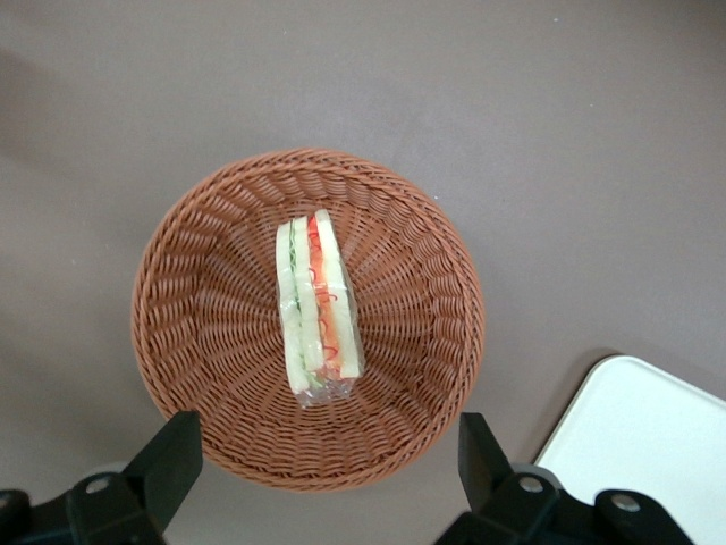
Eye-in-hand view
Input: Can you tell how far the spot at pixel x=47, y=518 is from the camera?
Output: Roughly 10.0cm.
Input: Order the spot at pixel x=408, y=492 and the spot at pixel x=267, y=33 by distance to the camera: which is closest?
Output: Closer: the spot at pixel x=267, y=33
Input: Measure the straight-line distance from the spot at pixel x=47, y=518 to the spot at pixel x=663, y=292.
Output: About 47.7cm.
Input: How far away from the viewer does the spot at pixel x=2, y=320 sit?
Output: Estimated at 41.8cm.
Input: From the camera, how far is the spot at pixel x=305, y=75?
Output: Roughly 38.5cm from the viewpoint.
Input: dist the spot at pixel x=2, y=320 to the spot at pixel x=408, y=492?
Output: I'd say 43.0cm.
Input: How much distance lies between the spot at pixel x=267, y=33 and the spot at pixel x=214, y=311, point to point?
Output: My estimate is 25.0cm.
